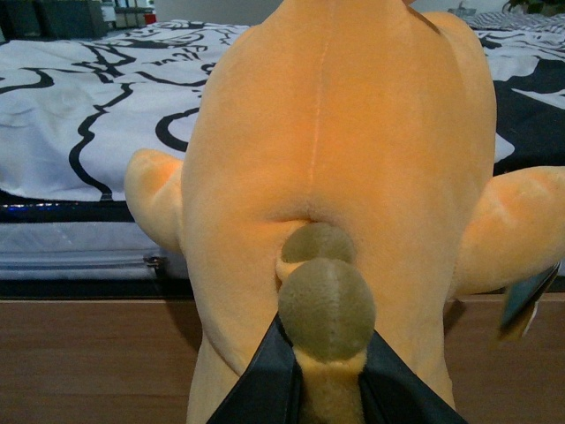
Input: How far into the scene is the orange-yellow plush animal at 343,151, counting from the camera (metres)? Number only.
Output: 0.095
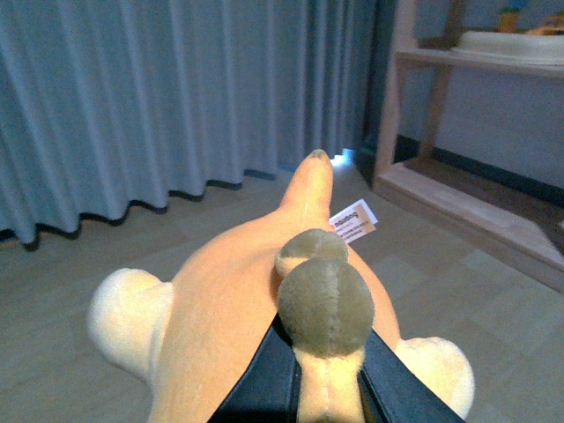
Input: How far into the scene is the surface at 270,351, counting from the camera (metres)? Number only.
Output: 0.075
